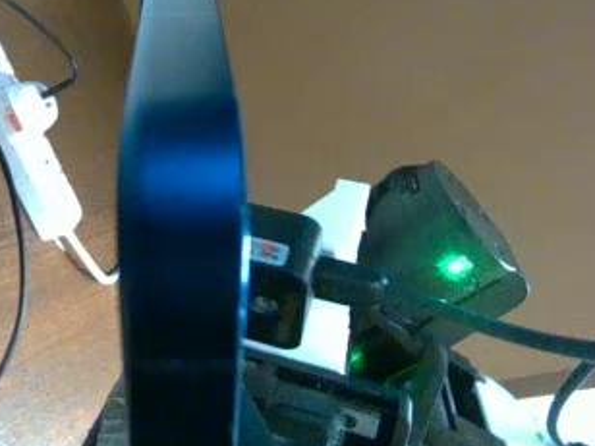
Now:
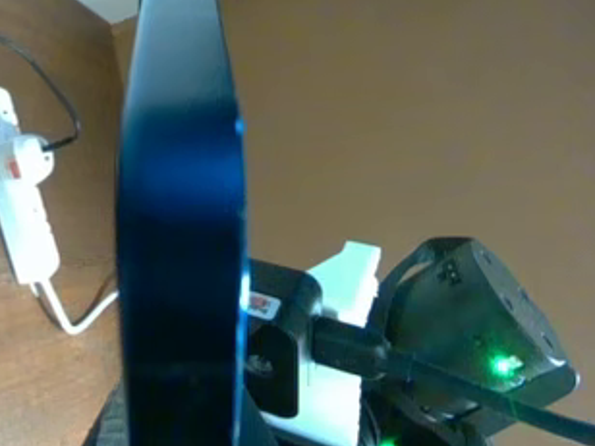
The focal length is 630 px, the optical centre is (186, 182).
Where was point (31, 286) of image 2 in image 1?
[56, 241]
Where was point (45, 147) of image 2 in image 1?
[44, 93]
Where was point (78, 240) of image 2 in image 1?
[98, 187]
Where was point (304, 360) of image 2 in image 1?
[308, 298]
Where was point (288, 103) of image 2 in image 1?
[306, 8]
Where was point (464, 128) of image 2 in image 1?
[504, 4]
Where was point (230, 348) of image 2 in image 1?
on the gripper
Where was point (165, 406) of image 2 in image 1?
on the gripper
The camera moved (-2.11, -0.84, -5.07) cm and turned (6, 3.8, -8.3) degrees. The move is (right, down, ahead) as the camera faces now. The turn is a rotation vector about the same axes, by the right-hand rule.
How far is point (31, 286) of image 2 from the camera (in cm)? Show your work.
Match in image 1: (56, 241)
Lens distortion: small
Without the rotation = (56, 241) rotated by (-6, -3.8, 8.3) degrees = (-3, 287)
Parallax in x = -3 − 31 = -34 px
Pixels from centre = -3 − 186 = -189 px
Depth = (focal length × move right − pixels from centre × move ahead) / parallax = (630 × (-2.11) − (-189) × (-5.07)) / (-34) = (-1329.3 − 958.23) / (-34) = -2287.53 / (-34) = 67.3 cm
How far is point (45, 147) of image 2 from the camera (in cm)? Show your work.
Match in image 1: (44, 93)
Lens distortion: small
Without the rotation = (44, 93) rotated by (-6, -3.8, 8.3) degrees = (11, 136)
Parallax in x = 11 − 45 = -34 px
Pixels from centre = 11 − 186 = -175 px
Depth = (focal length × move right − pixels from centre × move ahead) / parallax = (630 × (-2.11) − (-175) × (-5.07)) / (-34) = (-1329.3 − 887.25) / (-34) = -2216.55 / (-34) = 65.2 cm
